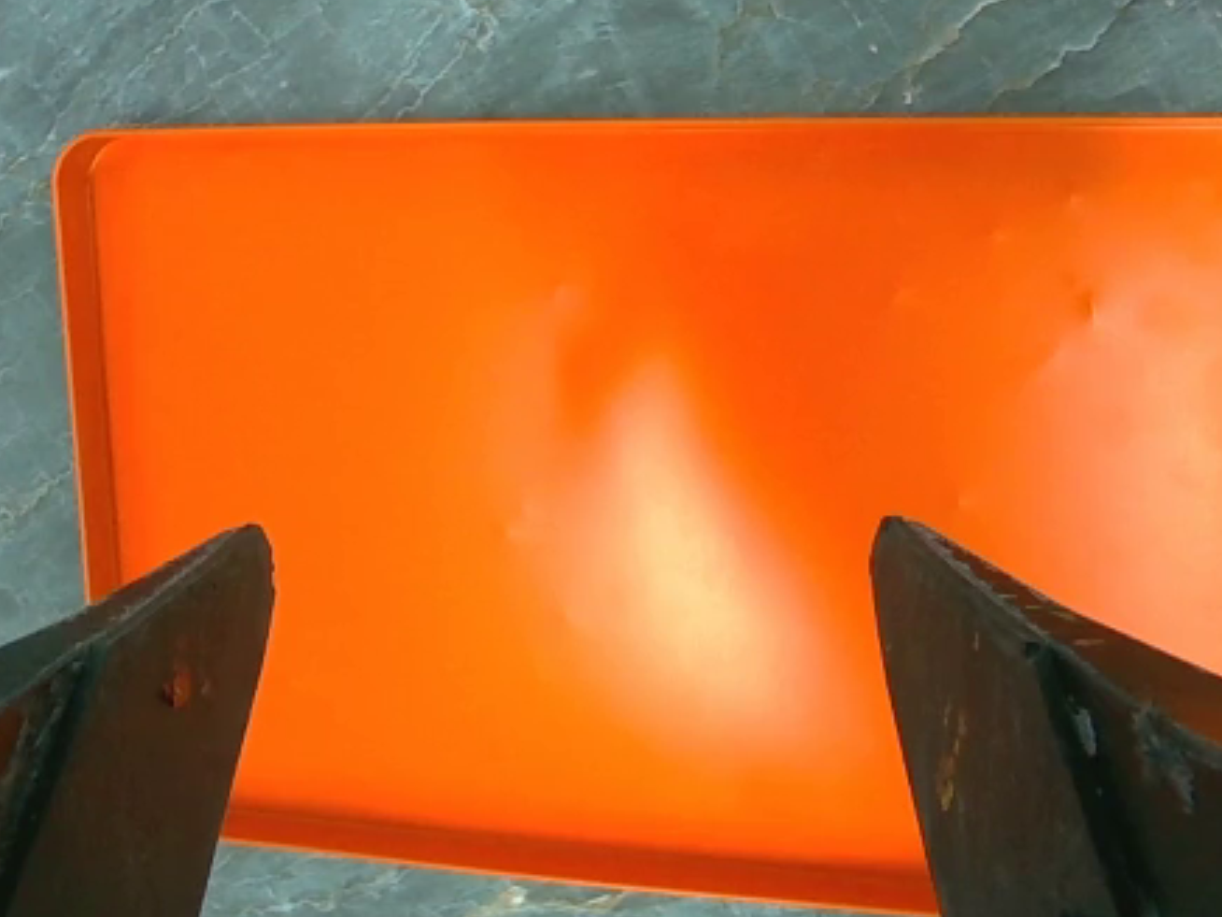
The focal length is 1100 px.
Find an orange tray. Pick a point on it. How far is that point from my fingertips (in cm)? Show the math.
Where the fingertips would meet: at (570, 545), depth: about 14.9 cm
Orange tray: at (570, 405), depth: about 29.0 cm
Ahead = object depth - fingertip depth = 29.0 - 14.9 = 14.1 cm
Right of the fingertips: about -0.2 cm
Down from the fingertips: about -1.9 cm
Distance = sqrt(ahead^2 + right^2 + down^2) = sqrt(14.1^2 + (-0.2)^2 + (-1.9)^2) = 14.2 cm
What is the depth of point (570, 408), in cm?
29.1
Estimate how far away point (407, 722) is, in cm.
31.5
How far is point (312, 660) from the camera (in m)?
0.32
